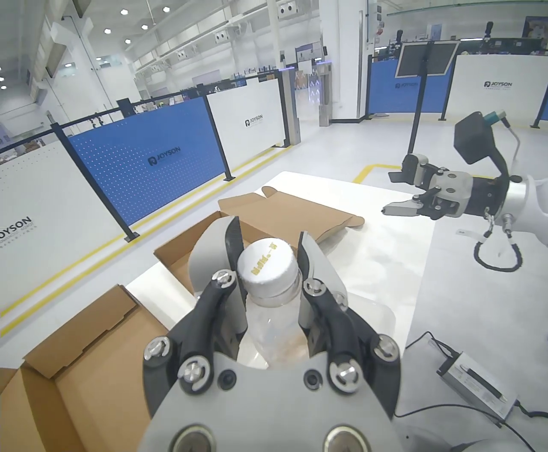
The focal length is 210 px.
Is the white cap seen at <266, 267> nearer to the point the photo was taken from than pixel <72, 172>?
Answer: yes
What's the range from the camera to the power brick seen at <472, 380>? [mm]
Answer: 731 millimeters
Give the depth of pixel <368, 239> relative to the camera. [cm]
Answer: 53 centimeters
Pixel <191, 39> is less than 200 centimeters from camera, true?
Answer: no
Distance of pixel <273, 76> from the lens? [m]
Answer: 2.96 meters
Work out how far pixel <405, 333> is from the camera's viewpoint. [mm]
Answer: 347 millimeters
